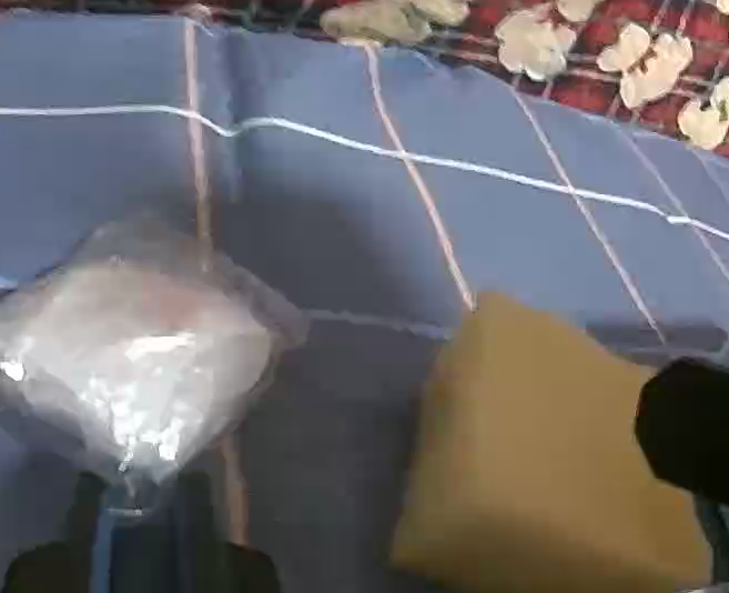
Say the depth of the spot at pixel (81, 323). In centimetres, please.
About 11.6 centimetres
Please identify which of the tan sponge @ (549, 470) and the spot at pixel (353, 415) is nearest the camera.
The tan sponge @ (549, 470)
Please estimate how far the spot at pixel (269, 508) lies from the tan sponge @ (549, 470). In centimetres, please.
About 5.9 centimetres
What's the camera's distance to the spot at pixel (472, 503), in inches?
About 4.6 inches
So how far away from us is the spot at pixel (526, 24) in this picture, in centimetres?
About 34.9 centimetres
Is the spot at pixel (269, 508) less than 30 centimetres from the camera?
Yes
